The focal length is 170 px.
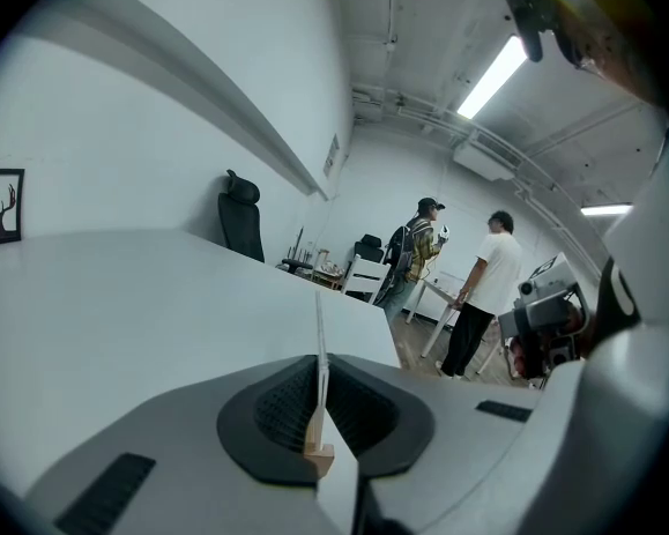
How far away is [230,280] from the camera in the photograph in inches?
15.44

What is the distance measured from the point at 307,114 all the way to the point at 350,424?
1.655 m

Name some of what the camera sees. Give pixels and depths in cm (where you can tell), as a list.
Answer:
- light wooden holder (320, 457)
- card (320, 328)
- black office chair (240, 214): 88.1 cm

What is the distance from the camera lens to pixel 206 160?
64.4 centimetres

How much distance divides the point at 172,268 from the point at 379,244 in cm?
264.2

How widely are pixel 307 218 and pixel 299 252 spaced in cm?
46.8

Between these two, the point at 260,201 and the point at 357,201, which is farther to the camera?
the point at 357,201

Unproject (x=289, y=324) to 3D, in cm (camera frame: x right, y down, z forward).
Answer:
(-8.5, 10.8, 31.4)

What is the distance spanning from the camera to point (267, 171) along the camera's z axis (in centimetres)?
115.6

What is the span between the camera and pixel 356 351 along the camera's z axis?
295 millimetres

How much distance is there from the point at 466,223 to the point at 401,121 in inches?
78.51

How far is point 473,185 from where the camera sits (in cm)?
242.3

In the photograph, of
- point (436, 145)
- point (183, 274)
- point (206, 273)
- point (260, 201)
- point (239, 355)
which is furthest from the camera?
point (436, 145)

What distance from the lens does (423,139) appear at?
2401mm

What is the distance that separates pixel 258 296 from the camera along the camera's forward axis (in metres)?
0.370

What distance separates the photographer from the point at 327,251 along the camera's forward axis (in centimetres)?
231.0

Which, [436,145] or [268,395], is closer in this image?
[268,395]

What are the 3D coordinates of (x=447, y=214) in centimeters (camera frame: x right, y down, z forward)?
(184.2, -86.9, 255.6)
